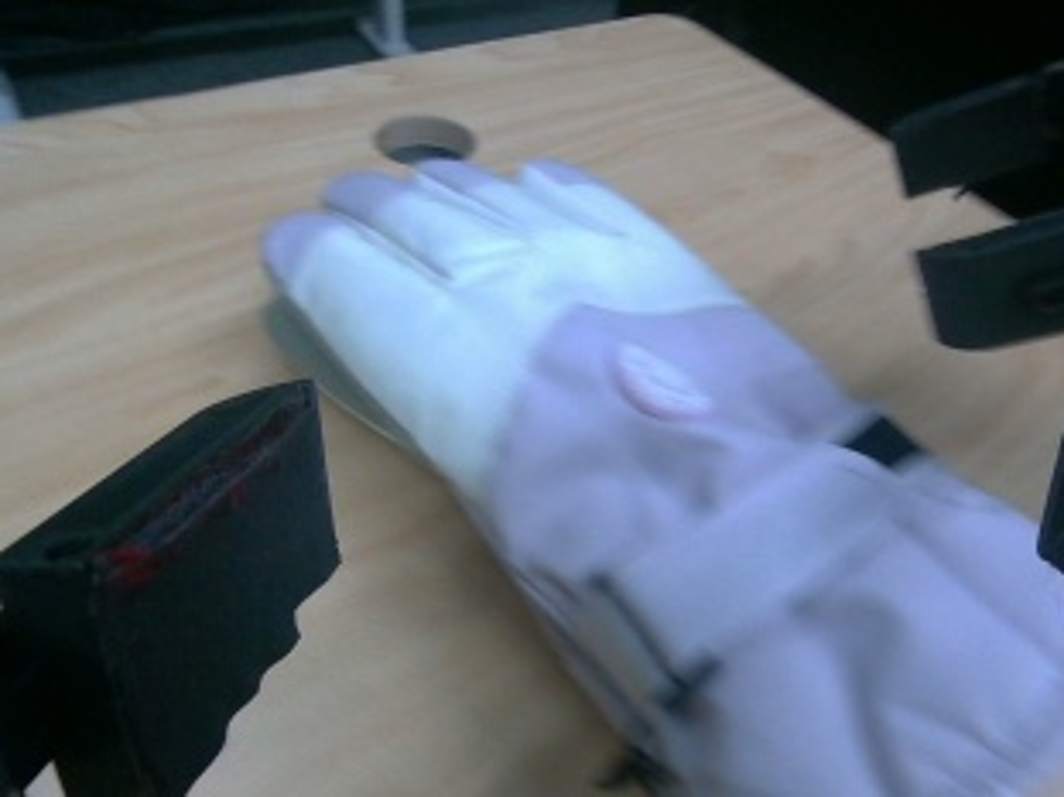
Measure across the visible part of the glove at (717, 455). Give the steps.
Physical size ~ 10.2 cm
Edges: (538, 608), (820, 369)
Size in the image = sqrt((820 - 538)**2 + (608 - 369)**2) = 370 px
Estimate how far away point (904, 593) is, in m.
0.16
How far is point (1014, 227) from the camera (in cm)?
14.4
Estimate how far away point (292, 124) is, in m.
0.36
